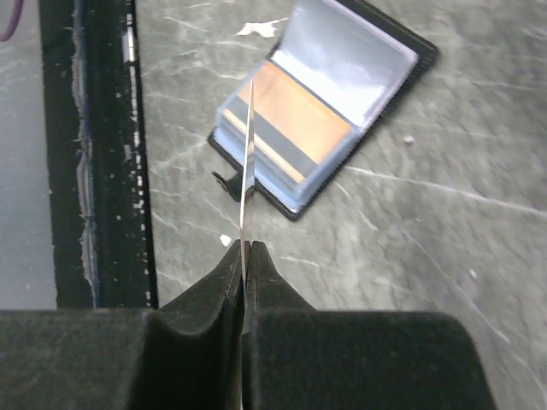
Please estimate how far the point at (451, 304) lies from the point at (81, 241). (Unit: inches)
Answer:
around 12.8 in
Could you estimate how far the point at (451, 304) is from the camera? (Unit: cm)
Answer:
around 24.9 cm
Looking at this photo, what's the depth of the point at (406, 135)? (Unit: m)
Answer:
around 0.262 m
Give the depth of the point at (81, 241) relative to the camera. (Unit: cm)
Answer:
around 35.5 cm
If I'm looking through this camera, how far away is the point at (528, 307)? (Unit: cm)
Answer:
around 23.4 cm
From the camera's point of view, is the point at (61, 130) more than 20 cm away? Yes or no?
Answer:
yes
